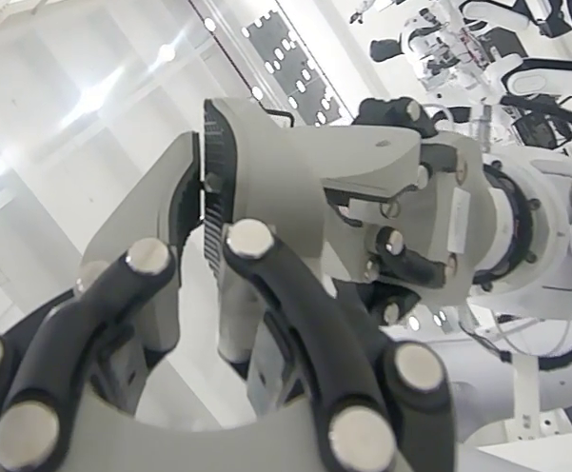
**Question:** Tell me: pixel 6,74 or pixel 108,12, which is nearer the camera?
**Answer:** pixel 6,74

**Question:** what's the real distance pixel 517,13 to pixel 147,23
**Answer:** 4.23 metres

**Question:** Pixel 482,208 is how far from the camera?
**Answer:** 0.22 metres

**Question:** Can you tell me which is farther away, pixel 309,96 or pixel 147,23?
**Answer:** pixel 309,96

